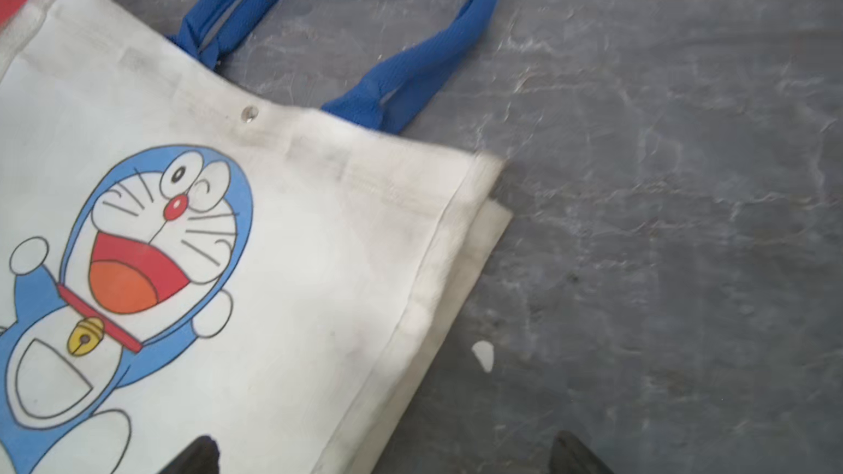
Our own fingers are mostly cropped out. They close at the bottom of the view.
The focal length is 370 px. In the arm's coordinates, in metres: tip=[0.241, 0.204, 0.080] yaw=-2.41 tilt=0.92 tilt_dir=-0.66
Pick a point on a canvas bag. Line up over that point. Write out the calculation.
Canvas bag: pixel (262, 335)
Spot straight below the gripper: (414, 450)
Error right in the image: about -0.067 m
Error up in the image: about 0.044 m
Image right, in the arm's axes = (cos(yaw), sin(yaw)) = (cos(-2.41), sin(-2.41)) = (-0.744, -0.668)
Image up, in the arm's axes = (-sin(yaw), cos(yaw)) = (0.668, -0.744)
Move = error right * image right + error up * image up = -0.067 * (-0.744, -0.668) + 0.044 * (0.668, -0.744) = (0.079, 0.012) m
New position = tip + move = (0.241, 0.204) + (0.079, 0.012) = (0.320, 0.216) m
Distance to move = sqrt(0.079^2 + 0.012^2) = 0.080 m
Lined up to begin with (within 0.02 m)? 0.080 >= 0.02, so no
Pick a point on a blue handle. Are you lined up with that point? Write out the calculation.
Blue handle: pixel (389, 96)
Spot straight below the gripper: (414, 450)
Error right in the image: about -0.006 m
Error up in the image: about 0.161 m
Image right, in the arm's axes = (cos(yaw), sin(yaw)) = (cos(-2.41), sin(-2.41)) = (-0.744, -0.668)
Image up, in the arm's axes = (-sin(yaw), cos(yaw)) = (0.668, -0.744)
Move = error right * image right + error up * image up = -0.006 * (-0.744, -0.668) + 0.161 * (0.668, -0.744) = (0.112, -0.116) m
New position = tip + move = (0.241, 0.204) + (0.112, -0.116) = (0.353, 0.088) m
Distance to move = sqrt(0.112^2 + (-0.116)^2) = 0.161 m
Lined up (within 0.02 m)? 0.161 >= 0.02, so no
